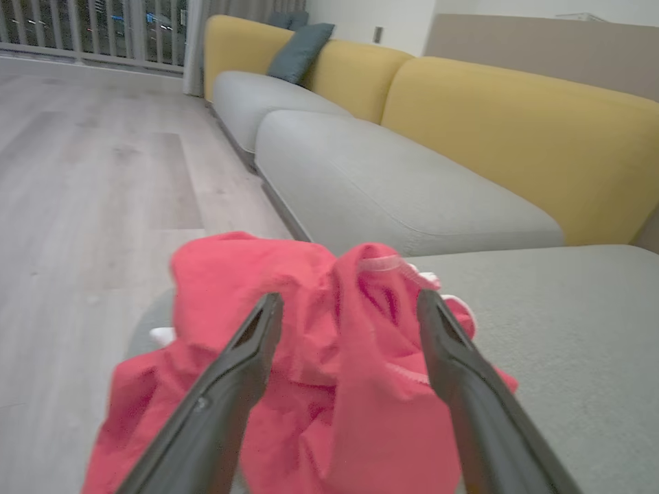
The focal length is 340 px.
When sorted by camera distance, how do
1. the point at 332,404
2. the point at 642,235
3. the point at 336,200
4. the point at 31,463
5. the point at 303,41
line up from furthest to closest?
1. the point at 303,41
2. the point at 642,235
3. the point at 336,200
4. the point at 31,463
5. the point at 332,404

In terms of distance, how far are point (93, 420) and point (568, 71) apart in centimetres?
170.6

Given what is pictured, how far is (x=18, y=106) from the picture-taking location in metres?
2.146

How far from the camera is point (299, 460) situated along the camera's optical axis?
19.1 centimetres

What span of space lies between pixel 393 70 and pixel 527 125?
0.946 m

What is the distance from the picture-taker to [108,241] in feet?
3.499

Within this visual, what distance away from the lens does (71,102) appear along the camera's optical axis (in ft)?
7.956

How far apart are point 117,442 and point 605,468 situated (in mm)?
369

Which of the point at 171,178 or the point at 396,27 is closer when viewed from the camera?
the point at 171,178

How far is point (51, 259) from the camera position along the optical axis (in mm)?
945

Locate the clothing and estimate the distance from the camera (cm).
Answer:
(348, 384), 15.3 cm

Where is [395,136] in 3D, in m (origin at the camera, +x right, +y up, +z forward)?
(0.251, 0.419, 1.300)

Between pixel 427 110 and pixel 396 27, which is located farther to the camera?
pixel 396 27

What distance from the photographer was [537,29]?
1310 mm

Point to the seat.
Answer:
(595, 342)

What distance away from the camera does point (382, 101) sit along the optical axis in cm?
179.1

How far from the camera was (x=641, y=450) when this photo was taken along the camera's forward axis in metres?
0.265

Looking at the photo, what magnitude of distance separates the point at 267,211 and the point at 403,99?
2.745ft

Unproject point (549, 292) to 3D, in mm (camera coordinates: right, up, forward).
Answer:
(319, -67, 480)
